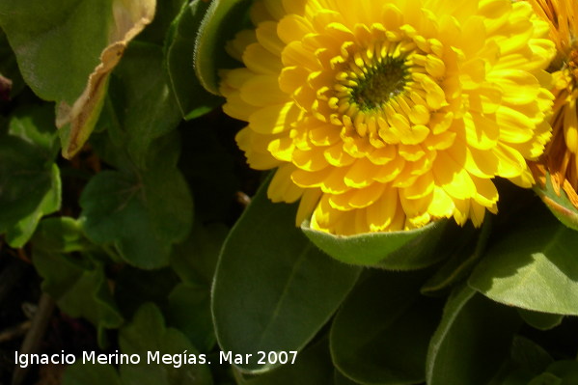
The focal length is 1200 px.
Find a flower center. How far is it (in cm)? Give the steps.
Position in the image: (379, 83)
Edge pixels: (355, 102), (405, 62)
Apparent span = √((405 − 355)² + (102 − 62)²) = 64 px
Physical span ≈ 1.1 cm
Depth = focal length × physical span / apparent span = 1200 × 1.1 / 64 = 20.6 cm
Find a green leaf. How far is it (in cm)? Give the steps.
Position in the image: (273, 285)
Edge pixels: (261, 371), (283, 204)
Apparent span = √((283 − 261)² + (371 − 204)²) = 168 px
Physical span ≈ 3.2 cm
Depth = focal length × physical span / apparent span = 1200 × 3.2 / 168 = 22.9 cm
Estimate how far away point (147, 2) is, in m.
0.200
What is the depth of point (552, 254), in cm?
21.7
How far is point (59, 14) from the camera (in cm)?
22.9
